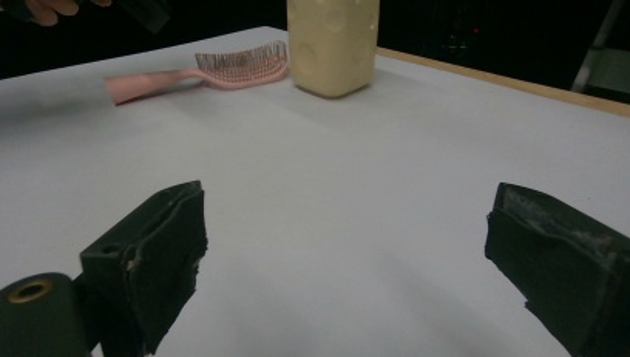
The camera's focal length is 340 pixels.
Input: Camera-to-cup near [332, 42] range? No need to be exact.
Output: 34 cm.
Input: Can you estimate how far the brush near [216, 70] is from pixel [544, 178]? No need to be exact.
Output: 37 cm.
Input: Is the camera closer to pixel [127, 207] than to the brush near [216, 70]? Write 1 for yes and 0 for no.
Output: 1
Input: Checking: how far is pixel [450, 16] from the cup near [332, 42]? No need to be exact.
Output: 163 cm.
